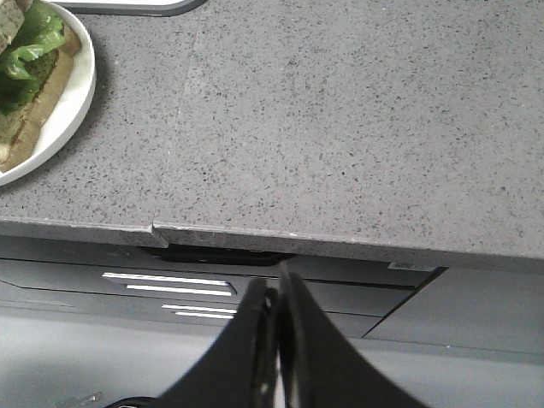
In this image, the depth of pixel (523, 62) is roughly 317 millimeters.
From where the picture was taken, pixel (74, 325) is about 1060 millimeters away.
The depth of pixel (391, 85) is 317 millimeters.
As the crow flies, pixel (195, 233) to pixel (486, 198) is 194 millimeters.
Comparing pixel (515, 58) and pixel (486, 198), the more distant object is pixel (515, 58).
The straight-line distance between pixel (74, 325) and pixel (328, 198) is 987 millimeters.
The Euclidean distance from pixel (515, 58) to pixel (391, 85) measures 96 millimeters.
